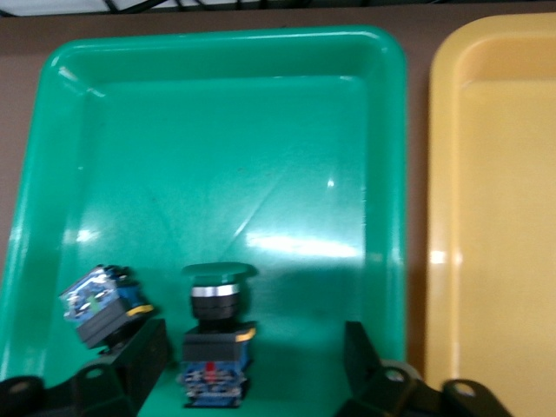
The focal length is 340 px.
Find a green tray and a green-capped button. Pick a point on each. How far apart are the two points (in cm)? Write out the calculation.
Green tray: pixel (227, 130), depth ≈ 23.5 cm
Green-capped button: pixel (218, 335), depth ≈ 18.5 cm
Difference across the image ≈ 12.5 cm
Depth difference = 23.5 - 18.5 = 5.0 cm
Total distance = √(difference across the image² + depth difference²) = √(12.5² + 5.0²) = 13.5 cm
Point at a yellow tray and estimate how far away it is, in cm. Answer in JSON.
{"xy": [504, 218], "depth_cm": 19.9}
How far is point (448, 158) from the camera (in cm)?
18.3
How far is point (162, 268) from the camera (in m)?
0.23
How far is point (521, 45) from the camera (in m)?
0.19
